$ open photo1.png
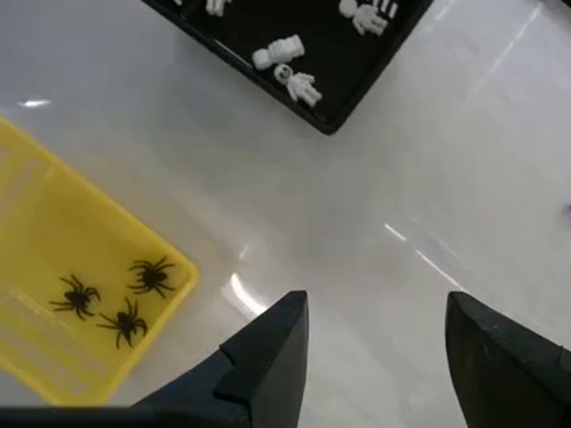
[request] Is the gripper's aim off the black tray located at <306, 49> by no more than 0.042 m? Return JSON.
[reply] {"result": false}
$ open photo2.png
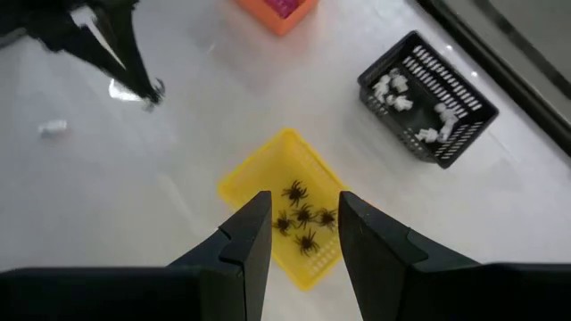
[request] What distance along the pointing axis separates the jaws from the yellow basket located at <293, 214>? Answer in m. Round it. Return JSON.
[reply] {"result_m": 0.23}
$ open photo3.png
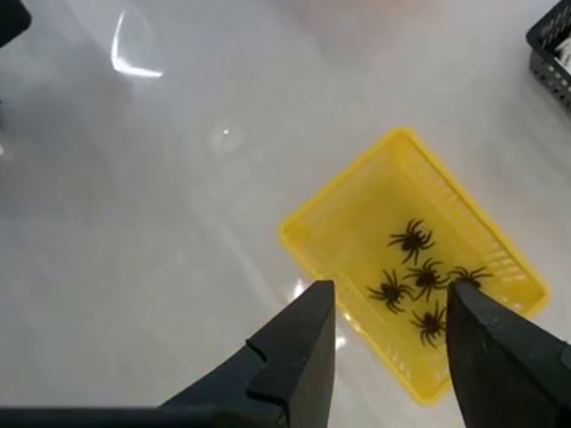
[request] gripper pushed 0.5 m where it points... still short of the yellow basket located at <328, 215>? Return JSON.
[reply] {"result": false}
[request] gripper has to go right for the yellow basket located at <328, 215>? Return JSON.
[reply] {"result": false}
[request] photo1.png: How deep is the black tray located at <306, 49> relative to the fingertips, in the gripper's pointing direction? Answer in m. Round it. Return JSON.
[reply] {"result_m": 0.24}
